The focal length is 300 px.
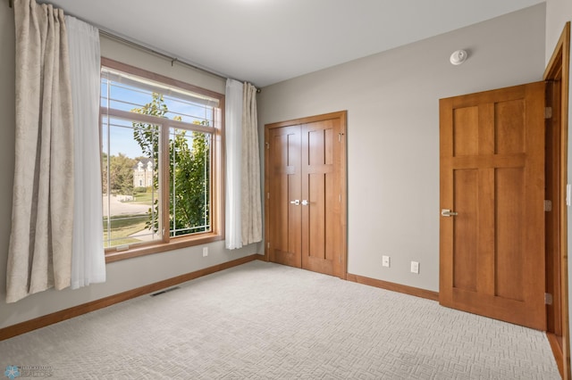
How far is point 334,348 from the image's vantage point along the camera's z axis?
2.20 m

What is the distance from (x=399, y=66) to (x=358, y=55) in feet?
1.66

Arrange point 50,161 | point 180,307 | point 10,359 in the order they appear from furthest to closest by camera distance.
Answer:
1. point 180,307
2. point 50,161
3. point 10,359

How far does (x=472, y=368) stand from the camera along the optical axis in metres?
1.95

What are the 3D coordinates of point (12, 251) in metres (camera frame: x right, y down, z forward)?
(-2.09, 0.47, 2.28)

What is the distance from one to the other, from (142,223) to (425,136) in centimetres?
325

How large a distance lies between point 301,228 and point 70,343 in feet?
9.05

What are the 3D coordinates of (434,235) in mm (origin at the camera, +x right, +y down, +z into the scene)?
(1524, 472, 3057)

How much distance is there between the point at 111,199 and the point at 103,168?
332mm

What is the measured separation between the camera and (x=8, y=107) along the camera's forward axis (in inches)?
93.3

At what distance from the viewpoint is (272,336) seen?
7.76 ft

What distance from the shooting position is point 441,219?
2.90 meters

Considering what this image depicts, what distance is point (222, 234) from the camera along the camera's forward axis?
4160 millimetres

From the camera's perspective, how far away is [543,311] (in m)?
2.41

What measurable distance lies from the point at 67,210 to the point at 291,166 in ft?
8.72

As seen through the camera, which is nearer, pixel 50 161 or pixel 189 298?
pixel 50 161

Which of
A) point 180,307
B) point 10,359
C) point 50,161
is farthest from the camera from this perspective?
point 180,307

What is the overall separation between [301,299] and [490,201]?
2.01 m

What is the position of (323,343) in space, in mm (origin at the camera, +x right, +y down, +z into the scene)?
(288, 1168, 2260)

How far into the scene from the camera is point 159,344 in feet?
7.37

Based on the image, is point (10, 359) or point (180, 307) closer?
point (10, 359)

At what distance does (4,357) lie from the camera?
2078mm

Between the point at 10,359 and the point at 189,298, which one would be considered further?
the point at 189,298
